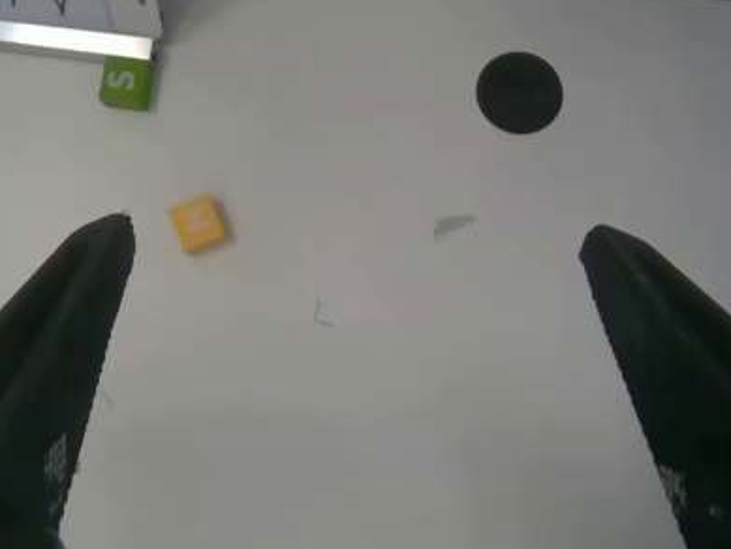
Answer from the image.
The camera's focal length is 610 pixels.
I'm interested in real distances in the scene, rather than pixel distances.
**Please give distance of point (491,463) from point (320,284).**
15.7 cm

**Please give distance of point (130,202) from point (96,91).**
8.3 cm

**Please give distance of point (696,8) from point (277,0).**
29.4 cm

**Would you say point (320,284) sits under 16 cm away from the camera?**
No

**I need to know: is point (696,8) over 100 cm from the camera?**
No

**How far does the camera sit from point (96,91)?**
40.5 cm

